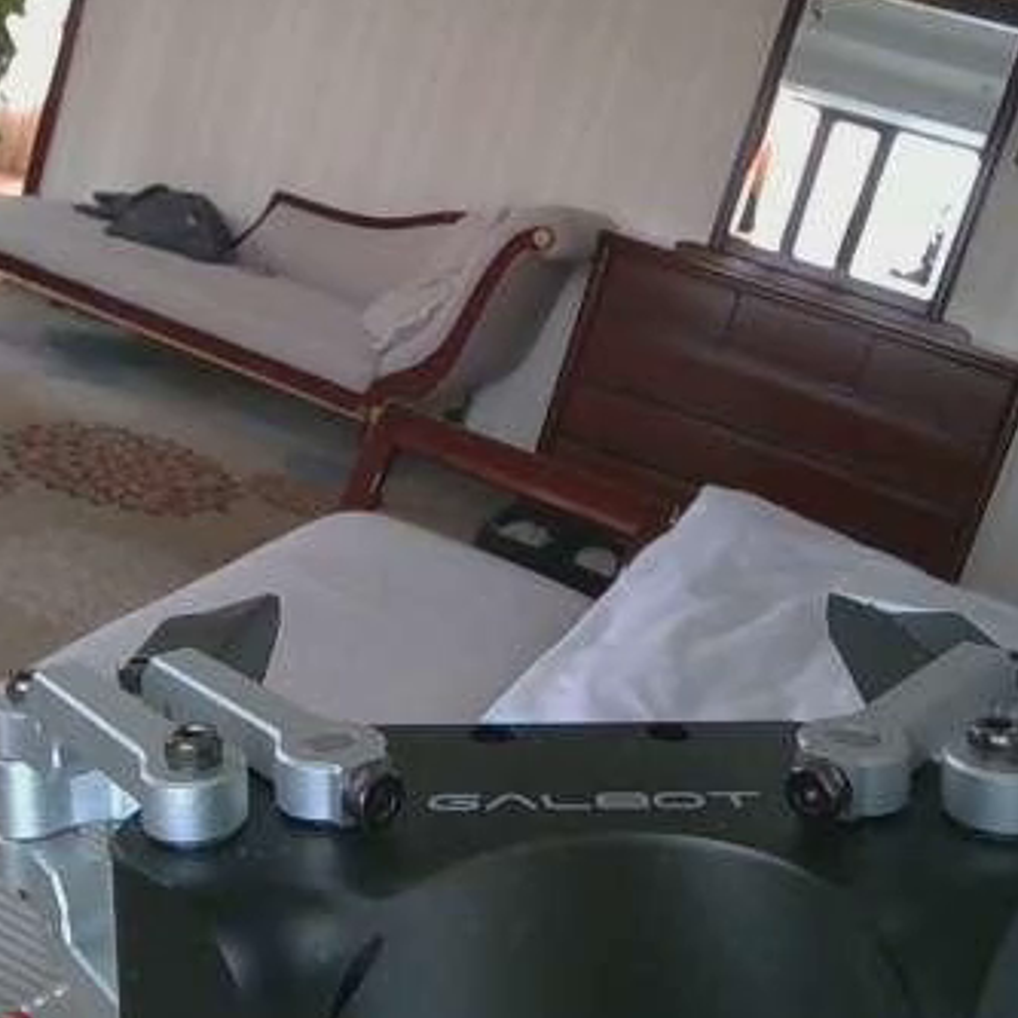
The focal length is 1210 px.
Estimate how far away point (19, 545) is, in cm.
232.5
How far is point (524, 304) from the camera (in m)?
3.284
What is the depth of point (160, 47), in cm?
410.5
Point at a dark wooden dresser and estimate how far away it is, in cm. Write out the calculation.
Location: (713, 371)
Edge pixels: (575, 336), (998, 467)
Span in the image = sqrt((998 - 575)^2 + (467 - 336)^2) = 443 px
Real span ≈ 112.9 cm
Depth = focal length * real span / span in the image = 1210 * 112.9 / 443 = 308.4 cm
